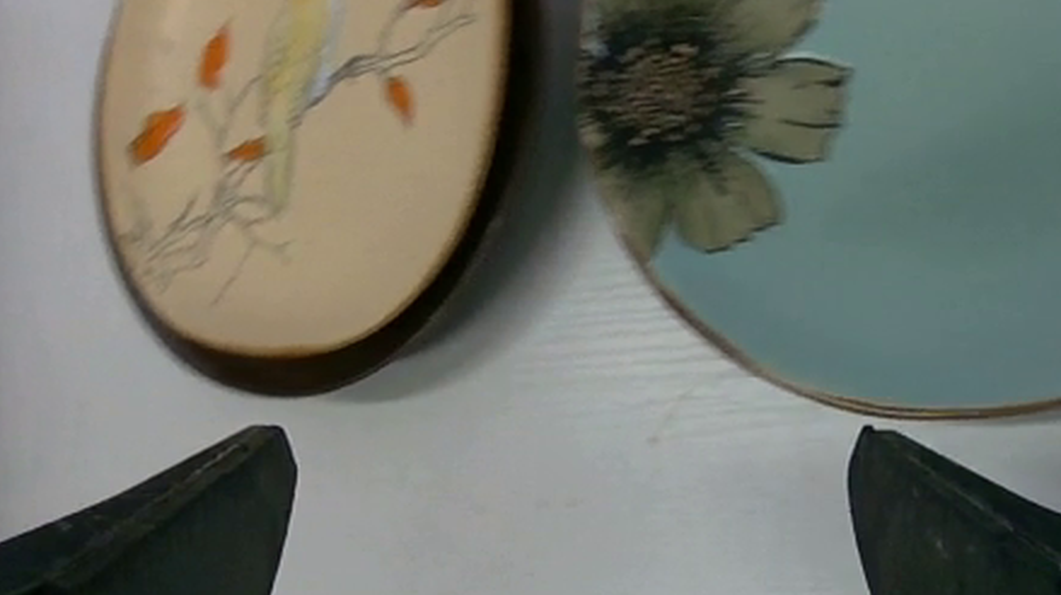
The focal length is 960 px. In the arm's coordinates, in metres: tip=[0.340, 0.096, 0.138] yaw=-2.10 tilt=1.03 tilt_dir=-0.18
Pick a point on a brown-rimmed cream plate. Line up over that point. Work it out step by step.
Brown-rimmed cream plate: at (310, 78)
Going straight down, the gripper lands at: (816, 422)
Gap right in the image ~ -0.177 m
Gap up in the image ~ 0.124 m
Image right, in the arm's axes = (cos(yaw), sin(yaw)) = (cos(-2.10), sin(-2.10)) = (-0.505, -0.863)
Image up, in the arm's axes = (-sin(yaw), cos(yaw)) = (0.863, -0.505)
Move = gap right * image right + gap up * image up = -0.177 * (-0.505, -0.863) + 0.124 * (0.863, -0.505) = (0.196, 0.090) m
Target = tip + move = (0.340, 0.096) + (0.196, 0.090) = (0.536, 0.186) m
Length of the move = sqrt(0.196**2 + 0.090**2) = 0.216 m
Lined up to begin with (within 0.02 m)? 0.216 >= 0.02, so no
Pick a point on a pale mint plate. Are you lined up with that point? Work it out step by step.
Pale mint plate: at (1009, 56)
Going straight down, the gripper lands at: (816, 422)
Gap right in the image ~ 0.056 m
Gap up in the image ~ 0.089 m
Image right, in the arm's axes = (cos(yaw), sin(yaw)) = (cos(-2.10), sin(-2.10)) = (-0.505, -0.863)
Image up, in the arm's axes = (-sin(yaw), cos(yaw)) = (0.863, -0.505)
Move = gap right * image right + gap up * image up = 0.056 * (-0.505, -0.863) + 0.089 * (0.863, -0.505) = (0.049, -0.093) m
Target = tip + move = (0.340, 0.096) + (0.049, -0.093) = (0.389, 0.003) m
Length of the move = sqrt(0.049**2 + (-0.093)**2) = 0.105 m
Lined up (within 0.02 m)? 0.105 >= 0.02, so no
